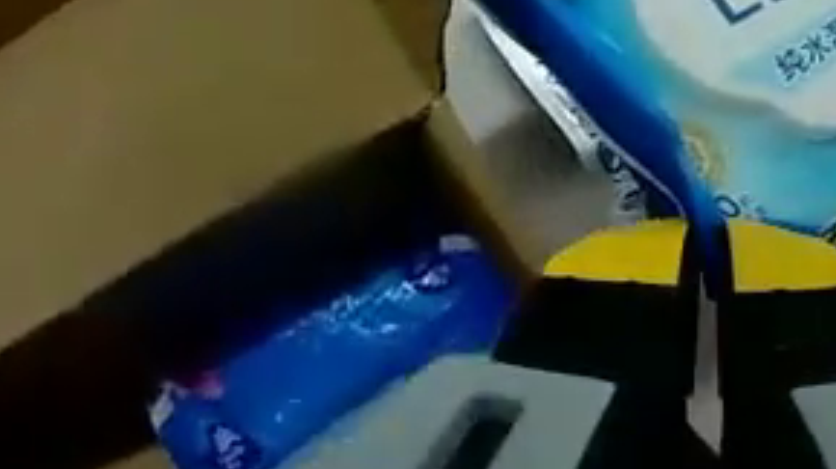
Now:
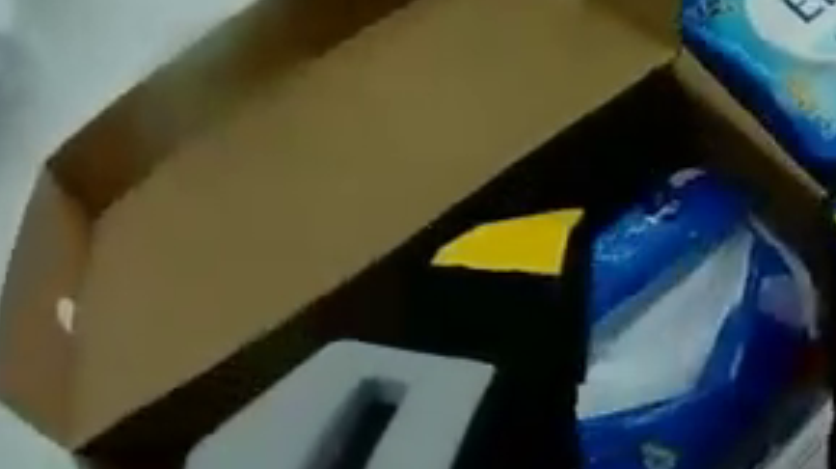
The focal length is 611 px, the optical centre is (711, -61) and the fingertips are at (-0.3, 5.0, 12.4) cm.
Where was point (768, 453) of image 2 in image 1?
out of view
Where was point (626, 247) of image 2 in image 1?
[377, 316]
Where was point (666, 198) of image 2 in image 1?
[432, 262]
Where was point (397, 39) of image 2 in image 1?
out of view
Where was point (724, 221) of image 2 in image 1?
[483, 319]
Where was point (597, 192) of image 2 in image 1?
[356, 236]
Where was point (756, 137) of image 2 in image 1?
[521, 237]
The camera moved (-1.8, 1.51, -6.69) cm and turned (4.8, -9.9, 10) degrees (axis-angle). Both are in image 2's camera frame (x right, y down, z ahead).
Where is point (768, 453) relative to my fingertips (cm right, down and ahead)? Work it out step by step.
Match in image 1: out of view, so can't triangulate
Estimated depth ≈ 13.6 cm
Right of the camera ≈ 1.7 cm
Down from the camera ≈ 15.5 cm
Offset = (right, down, depth) - fingertips = (1.7, 15.5, 13.6) - (-0.3, 5.0, 12.4) = (2.0, 10.5, 1.2) cm
Is that point where the fingertips would close? no
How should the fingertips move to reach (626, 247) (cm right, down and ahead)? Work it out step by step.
Match in image 1: (377, 316)
Lens distortion: too large to triangulate
Estimated depth ≈ 18.8 cm
Right of the camera ≈ -2.9 cm
Down from the camera ≈ 10.5 cm
Offset = (right, down, depth) - fingertips = (-2.9, 10.5, 18.8) - (-0.3, 5.0, 12.4) = (-2.6, 5.5, 6.4) cm
Is that point where the fingertips would close? no
